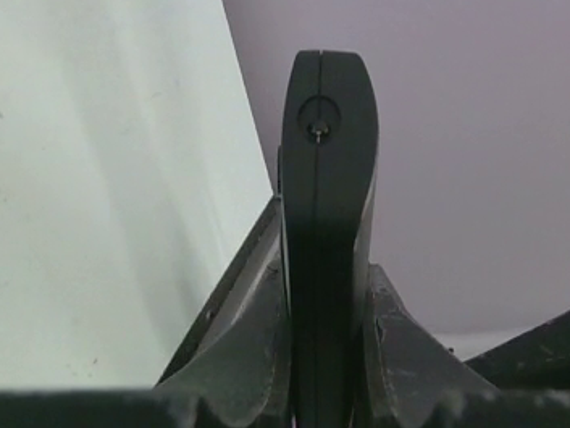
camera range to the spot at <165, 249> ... 19.3 inches
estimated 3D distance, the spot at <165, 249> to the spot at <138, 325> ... 2.7 inches
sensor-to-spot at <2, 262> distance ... 12.9 inches
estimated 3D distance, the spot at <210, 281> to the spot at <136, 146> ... 6.0 inches
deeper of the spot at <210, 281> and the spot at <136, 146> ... the spot at <210, 281>
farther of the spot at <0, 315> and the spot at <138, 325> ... the spot at <138, 325>
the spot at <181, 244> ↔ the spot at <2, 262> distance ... 7.7 inches
